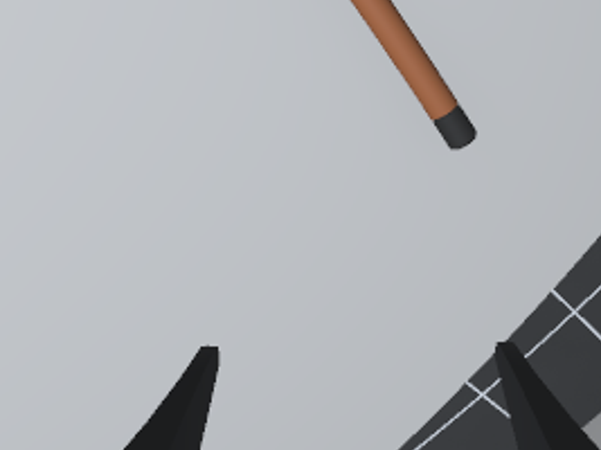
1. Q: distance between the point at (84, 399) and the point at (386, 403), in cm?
~11.6 cm.
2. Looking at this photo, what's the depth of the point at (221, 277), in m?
~0.214 m.
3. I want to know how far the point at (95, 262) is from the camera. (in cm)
~21.6 cm.
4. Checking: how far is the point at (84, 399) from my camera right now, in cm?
~23.7 cm.
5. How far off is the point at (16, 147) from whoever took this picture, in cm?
~20.4 cm.
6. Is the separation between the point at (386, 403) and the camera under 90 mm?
No.
